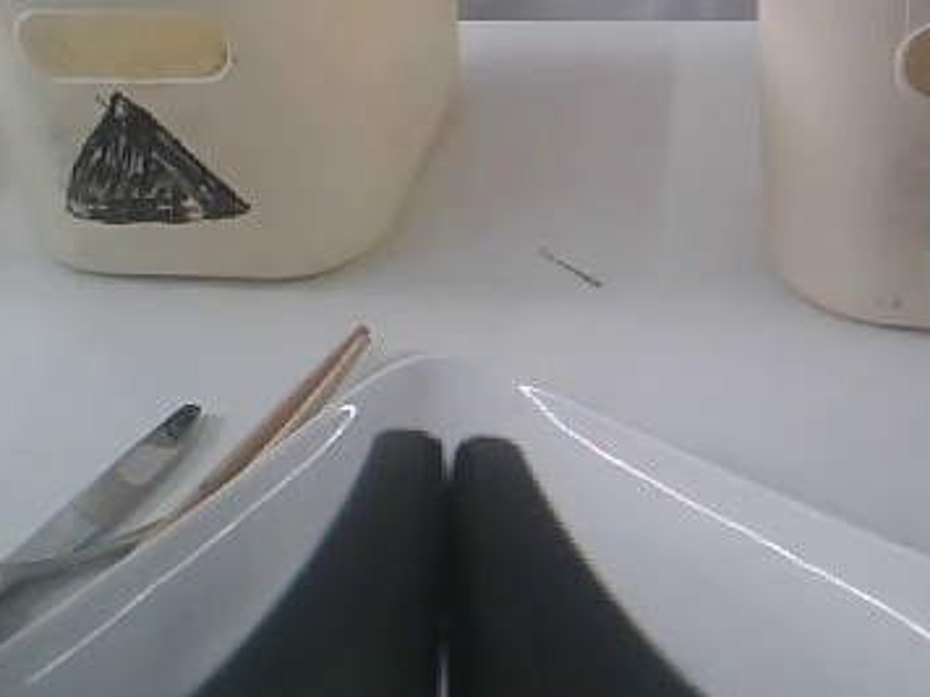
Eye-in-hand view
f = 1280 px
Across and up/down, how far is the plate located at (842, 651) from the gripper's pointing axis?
10.4 cm to the right and 15.4 cm down
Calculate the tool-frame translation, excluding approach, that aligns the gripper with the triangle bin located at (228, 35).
7.2 cm to the left and 3.4 cm down
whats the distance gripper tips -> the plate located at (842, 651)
25.1 cm
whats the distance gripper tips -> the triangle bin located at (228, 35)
35.4 cm
